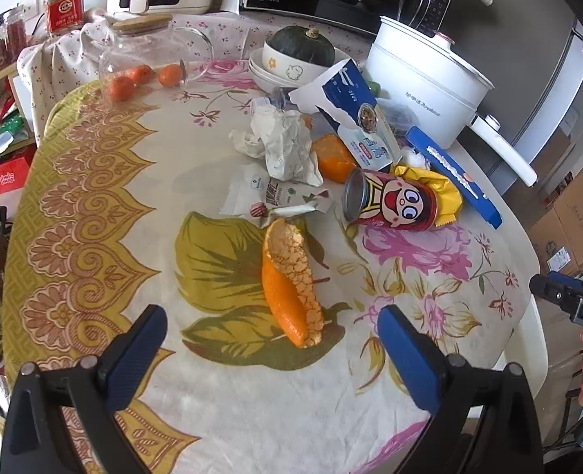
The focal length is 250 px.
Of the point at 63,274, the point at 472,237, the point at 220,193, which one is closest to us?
the point at 63,274

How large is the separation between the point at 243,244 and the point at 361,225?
11.5 centimetres

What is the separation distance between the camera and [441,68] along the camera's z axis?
250 mm

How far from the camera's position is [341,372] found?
15.8 centimetres

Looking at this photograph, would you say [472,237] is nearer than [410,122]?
Yes

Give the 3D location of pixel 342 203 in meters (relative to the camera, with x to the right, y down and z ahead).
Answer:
(0.051, -0.033, 0.245)

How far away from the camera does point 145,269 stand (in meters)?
0.16

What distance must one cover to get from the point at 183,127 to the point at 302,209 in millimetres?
189

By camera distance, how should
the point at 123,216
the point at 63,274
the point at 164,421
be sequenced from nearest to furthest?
1. the point at 164,421
2. the point at 63,274
3. the point at 123,216

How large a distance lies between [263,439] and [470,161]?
58.7cm

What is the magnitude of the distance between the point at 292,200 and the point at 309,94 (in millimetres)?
117

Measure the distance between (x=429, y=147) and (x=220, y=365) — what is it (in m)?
0.33

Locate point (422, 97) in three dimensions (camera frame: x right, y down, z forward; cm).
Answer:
(20.2, -20.7, 29.8)

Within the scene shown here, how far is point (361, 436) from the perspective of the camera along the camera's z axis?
132mm

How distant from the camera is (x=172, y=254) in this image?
0.17 m

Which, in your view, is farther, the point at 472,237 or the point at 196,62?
the point at 196,62

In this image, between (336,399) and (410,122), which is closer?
(336,399)

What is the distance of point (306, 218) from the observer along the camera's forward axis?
0.22 m

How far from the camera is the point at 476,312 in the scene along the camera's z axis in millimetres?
213

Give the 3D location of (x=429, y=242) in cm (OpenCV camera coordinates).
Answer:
(15.2, 0.6, 24.8)

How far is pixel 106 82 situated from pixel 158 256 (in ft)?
0.96

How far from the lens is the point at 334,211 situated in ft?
0.78

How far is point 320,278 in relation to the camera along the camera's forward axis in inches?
7.69
